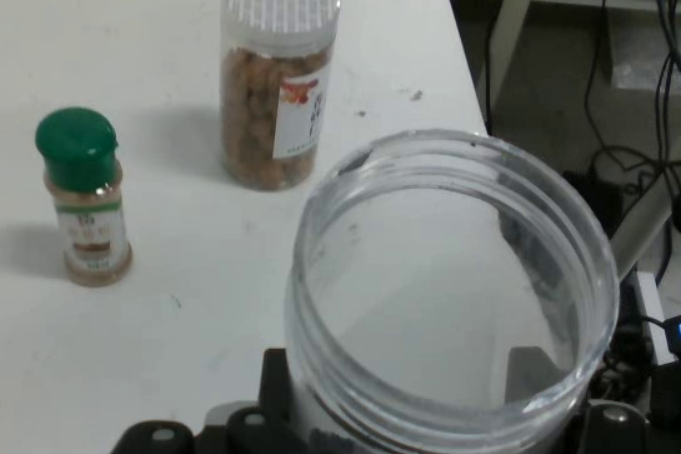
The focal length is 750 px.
depth of the tall jar at 276,41 15.3 inches
Is the small green-capped spice bottle small enough across to fit a 2.4 inches opening? Return a boolean. True
From where this photo was taken, how far away is the small green-capped spice bottle? 13.8 inches
Quick check: how far is the small green-capped spice bottle at 76,139 from the tall jar at 276,41? 4.6 inches
